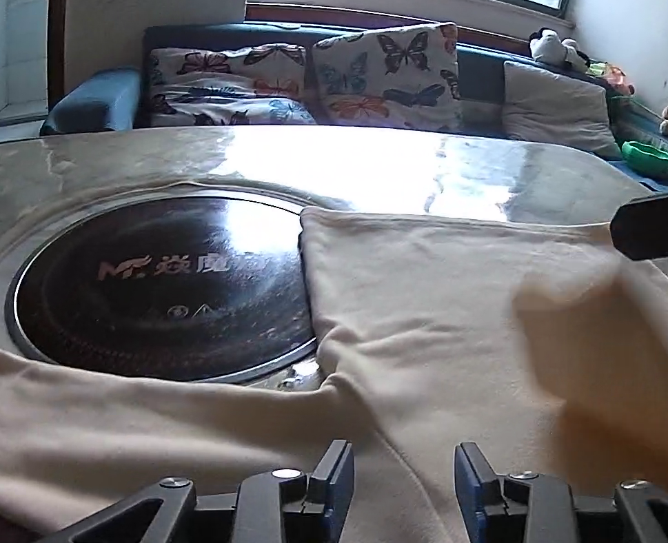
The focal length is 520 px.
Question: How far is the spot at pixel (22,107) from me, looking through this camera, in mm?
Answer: 3502

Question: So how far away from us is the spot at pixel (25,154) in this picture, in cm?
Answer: 51.4

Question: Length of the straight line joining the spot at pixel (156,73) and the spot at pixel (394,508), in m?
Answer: 1.930

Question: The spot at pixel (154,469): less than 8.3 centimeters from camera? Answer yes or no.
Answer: no

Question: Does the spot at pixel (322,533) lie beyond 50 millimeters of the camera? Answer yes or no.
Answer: yes

